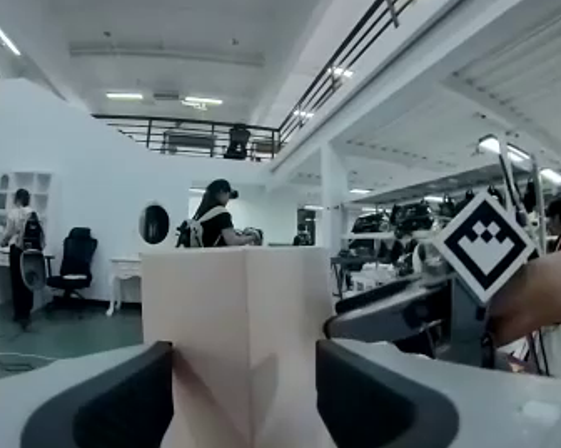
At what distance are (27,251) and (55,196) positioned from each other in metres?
1.044

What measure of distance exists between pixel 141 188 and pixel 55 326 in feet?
7.152

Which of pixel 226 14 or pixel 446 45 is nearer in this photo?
pixel 446 45

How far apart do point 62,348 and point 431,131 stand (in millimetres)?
5077

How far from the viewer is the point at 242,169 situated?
5.473 metres

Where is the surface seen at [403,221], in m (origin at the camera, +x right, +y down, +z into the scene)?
(1.047, -0.018, 2.081)

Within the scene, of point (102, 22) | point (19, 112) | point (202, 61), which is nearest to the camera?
point (19, 112)

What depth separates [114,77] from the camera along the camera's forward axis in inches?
236.29

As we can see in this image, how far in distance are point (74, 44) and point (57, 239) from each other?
18.757 ft

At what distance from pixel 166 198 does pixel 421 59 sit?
3481mm

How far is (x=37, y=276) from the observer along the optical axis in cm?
219.7

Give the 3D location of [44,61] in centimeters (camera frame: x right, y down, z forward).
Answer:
(-568.8, -407.6, 388.8)

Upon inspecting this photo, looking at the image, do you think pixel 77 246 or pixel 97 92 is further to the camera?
pixel 97 92

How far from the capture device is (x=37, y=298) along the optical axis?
235.8cm

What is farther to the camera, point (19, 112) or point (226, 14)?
point (226, 14)

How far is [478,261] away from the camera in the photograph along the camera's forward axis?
18.3 centimetres

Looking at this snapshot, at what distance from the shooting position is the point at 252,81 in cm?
706.2

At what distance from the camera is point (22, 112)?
256.5 cm

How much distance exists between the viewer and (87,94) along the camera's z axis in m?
6.150

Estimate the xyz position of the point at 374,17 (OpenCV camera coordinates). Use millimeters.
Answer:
(1248, -2529, 2548)

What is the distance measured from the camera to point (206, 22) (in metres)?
4.730

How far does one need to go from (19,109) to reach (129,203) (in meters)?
2.599

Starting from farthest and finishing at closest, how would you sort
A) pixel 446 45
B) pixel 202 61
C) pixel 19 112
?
pixel 202 61 → pixel 19 112 → pixel 446 45
